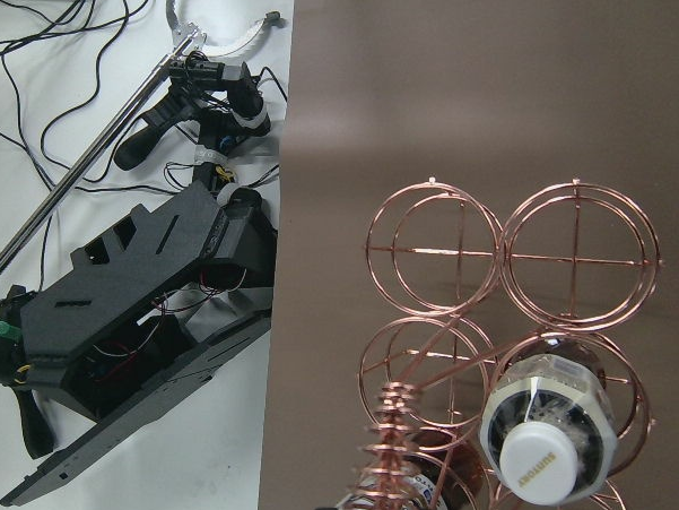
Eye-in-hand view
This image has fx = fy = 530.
Along the camera's viewing axis, point (664,329) is 44.1 cm out.
Along the camera's viewing axis, point (424,362) is 49.7 cm out.
Along the camera's viewing axis, point (545,255) is 47.1 cm out.
Along the camera's viewing axis, point (294,239) is 54.1 cm out.
Along the camera's viewing axis, point (453,285) is 49.4 cm out.
Along the camera's viewing axis, point (10,46) is 79.4 cm out.
Point (424,362) and point (545,255) are 14.8 cm apart.
